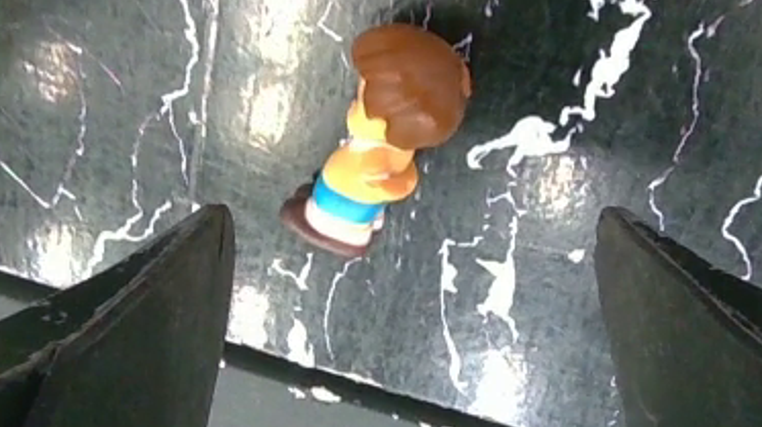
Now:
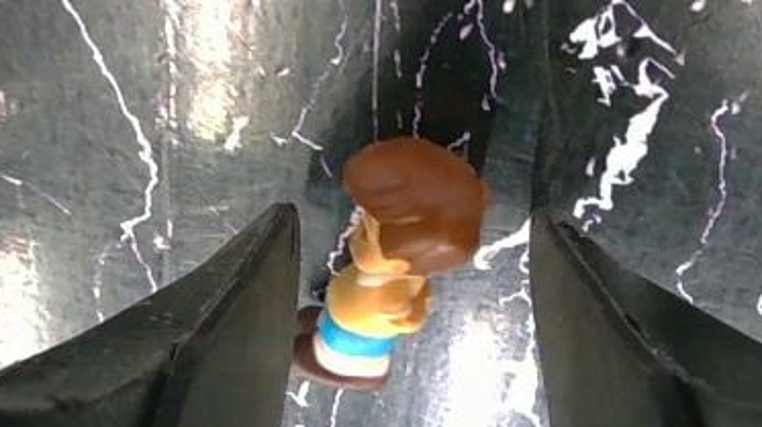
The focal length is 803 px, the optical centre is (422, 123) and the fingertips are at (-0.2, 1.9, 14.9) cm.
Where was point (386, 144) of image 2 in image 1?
[388, 26]
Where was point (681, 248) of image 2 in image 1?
[654, 163]
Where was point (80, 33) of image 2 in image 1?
out of view
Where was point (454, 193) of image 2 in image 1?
[437, 67]
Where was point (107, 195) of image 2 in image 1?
[153, 68]
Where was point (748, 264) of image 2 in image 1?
[716, 185]
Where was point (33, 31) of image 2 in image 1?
out of view
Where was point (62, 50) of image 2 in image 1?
out of view
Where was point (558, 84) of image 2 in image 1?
out of view
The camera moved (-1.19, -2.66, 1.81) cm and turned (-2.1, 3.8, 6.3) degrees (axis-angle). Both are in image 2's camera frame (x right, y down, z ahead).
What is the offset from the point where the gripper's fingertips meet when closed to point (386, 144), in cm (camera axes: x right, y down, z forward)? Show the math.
Same point in image 1: (388, 26)
Lens distortion: small
Without the rotation = (388, 26) rotated by (2.1, -3.8, -6.3) degrees = (322, 3)
Shift in y = 3 − 144 = -141 px
Pixels from centre = 3 − 123 = -120 px
Depth = (focal length × move down − pixels from centre × move ahead) / shift = (803 × (-2.66) − (-120) × 1.81) / (-141) = (-2135.98 − (-217.2)) / (-141) = -1918.78 / (-141) = 13.6 cm
Right of the camera = (x − centre x) × depth / focal length = (386 − 422) × 13.6 / 803 = -0.6 cm
Down from the camera = (y − centre y) × depth / focal length = (144 − 123) × 13.6 / 803 = 0.4 cm
From the fingertips = (right, down, depth) − fingertips = (-0.6, 0.4, 13.6) − (-0.2, 1.9, 14.9) = (-0.4, -1.5, -1.3) cm
Between the fingers? no
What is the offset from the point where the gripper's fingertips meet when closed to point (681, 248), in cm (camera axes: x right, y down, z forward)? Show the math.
Same point in image 1: (654, 163)
Lens distortion: small
Without the rotation = (654, 163) rotated by (2.1, -3.8, -6.3) degrees = (599, 111)
Shift in y = 111 − 248 = -137 px
Pixels from centre = 111 − 123 = -12 px
Depth = (focal length × move down − pixels from centre × move ahead) / shift = (803 × (-2.66) − (-12) × 1.81) / (-137) = (-2135.98 − (-21.72)) / (-137) = -2114.26 / (-137) = 15.4 cm
Right of the camera = (x − centre x) × depth / focal length = (681 − 422) × 15.4 / 803 = 5.0 cm
Down from the camera = (y − centre y) × depth / focal length = (248 − 123) × 15.4 / 803 = 2.4 cm
From the fingertips = (right, down, depth) − fingertips = (5.0, 2.4, 15.4) − (-0.2, 1.9, 14.9) = (5.2, 0.5, 0.5) cm
Between the fingers? no
